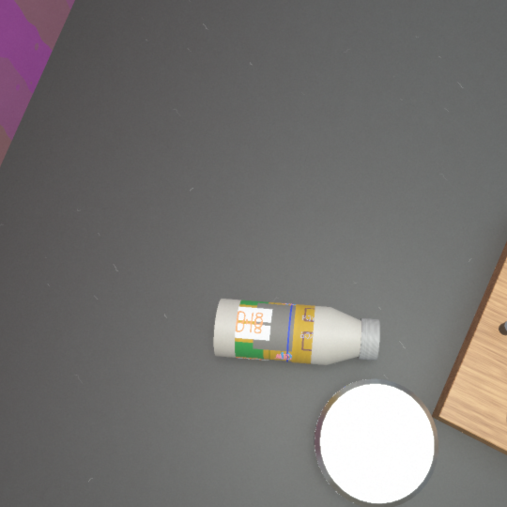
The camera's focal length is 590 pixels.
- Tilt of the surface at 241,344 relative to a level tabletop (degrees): 39
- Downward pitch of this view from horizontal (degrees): 73
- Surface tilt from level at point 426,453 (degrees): 0
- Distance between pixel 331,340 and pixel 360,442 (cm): 7.1
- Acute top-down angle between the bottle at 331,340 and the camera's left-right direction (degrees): 6
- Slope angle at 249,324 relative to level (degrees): 2
